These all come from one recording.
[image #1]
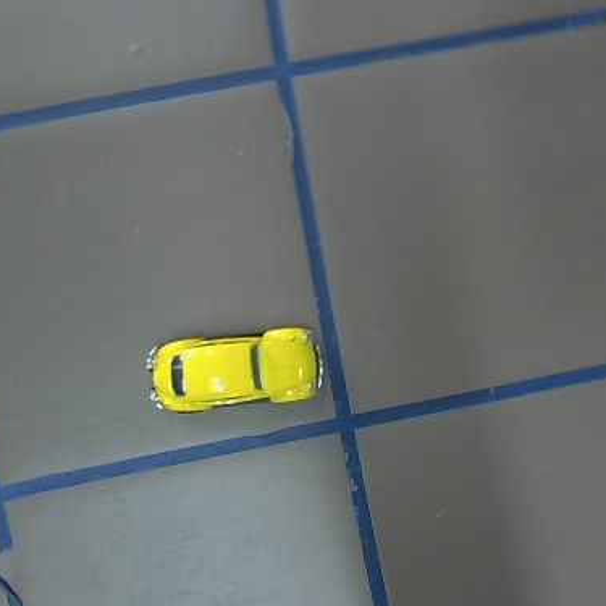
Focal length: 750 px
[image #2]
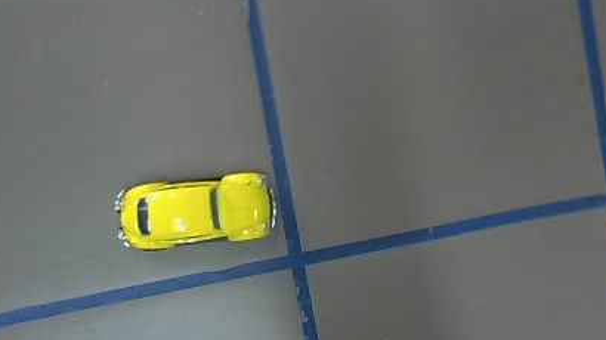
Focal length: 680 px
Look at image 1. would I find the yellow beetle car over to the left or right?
Left.
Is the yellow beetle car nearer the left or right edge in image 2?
Left.
